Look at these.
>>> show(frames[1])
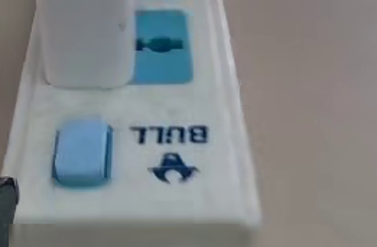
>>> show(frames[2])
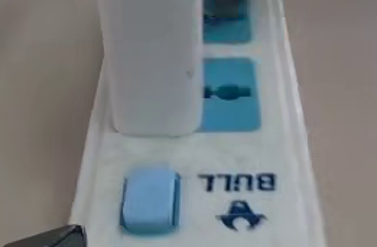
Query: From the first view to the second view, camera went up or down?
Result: up
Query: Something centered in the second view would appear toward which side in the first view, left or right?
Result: left
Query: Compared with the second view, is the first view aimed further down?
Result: yes
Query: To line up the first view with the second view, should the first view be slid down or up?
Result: down
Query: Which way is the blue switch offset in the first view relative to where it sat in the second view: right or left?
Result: left
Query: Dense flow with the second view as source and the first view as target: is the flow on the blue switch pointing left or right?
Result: left
